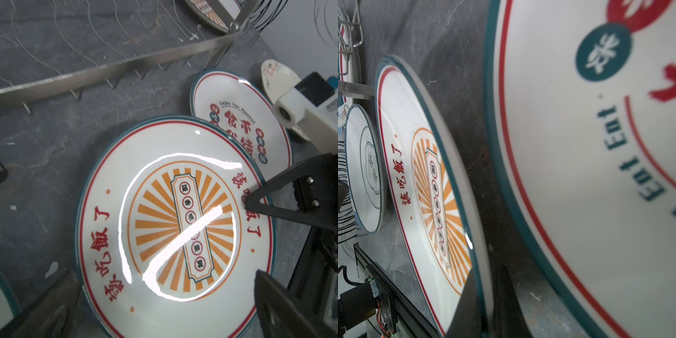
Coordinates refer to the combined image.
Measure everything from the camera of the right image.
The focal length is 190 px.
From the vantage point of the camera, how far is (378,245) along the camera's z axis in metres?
0.368

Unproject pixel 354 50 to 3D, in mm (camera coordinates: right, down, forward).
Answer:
(-252, -183, 282)

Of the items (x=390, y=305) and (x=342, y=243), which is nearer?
(x=390, y=305)

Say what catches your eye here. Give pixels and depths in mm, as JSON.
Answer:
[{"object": "orange sunburst plate", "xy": [427, 187], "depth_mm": 158}]

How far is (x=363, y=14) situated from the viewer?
0.272m

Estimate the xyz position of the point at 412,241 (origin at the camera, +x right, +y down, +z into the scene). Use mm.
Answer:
(-103, 74, 194)

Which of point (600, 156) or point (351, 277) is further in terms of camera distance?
point (351, 277)

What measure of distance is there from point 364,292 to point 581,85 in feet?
1.612

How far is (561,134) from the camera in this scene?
83 mm

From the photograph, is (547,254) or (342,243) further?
(342,243)

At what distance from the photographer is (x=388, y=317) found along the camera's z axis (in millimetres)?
316

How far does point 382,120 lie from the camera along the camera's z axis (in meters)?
0.166

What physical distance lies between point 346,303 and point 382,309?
0.068 meters

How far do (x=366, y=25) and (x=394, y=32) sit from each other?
0.126 m

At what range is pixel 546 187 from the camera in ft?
0.296

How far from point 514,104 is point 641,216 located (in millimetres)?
63

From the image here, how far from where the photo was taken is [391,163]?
7.45 inches

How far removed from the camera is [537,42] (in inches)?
3.14
